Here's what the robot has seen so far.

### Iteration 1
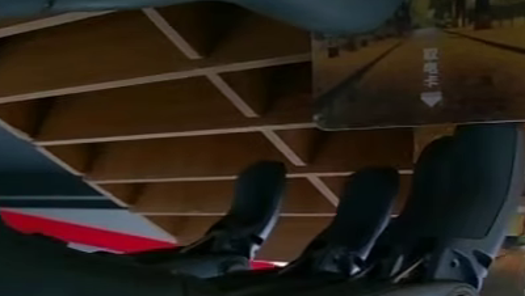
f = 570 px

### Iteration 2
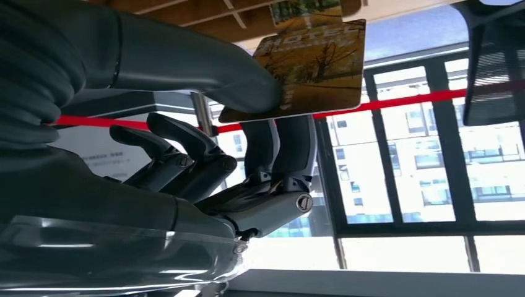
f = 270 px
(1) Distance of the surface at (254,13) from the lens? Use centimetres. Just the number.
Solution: 29.7
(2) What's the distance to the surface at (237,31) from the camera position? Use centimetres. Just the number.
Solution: 30.6
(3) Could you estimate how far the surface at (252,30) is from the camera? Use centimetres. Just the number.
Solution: 30.3
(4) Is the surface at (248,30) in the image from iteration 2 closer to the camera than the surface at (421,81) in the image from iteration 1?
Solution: Nope.
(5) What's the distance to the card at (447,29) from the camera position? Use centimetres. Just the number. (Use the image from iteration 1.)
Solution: 13.0
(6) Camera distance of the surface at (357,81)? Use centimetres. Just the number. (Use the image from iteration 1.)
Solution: 14.3
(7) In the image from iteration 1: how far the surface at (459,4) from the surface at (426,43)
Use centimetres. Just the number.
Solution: 1.2
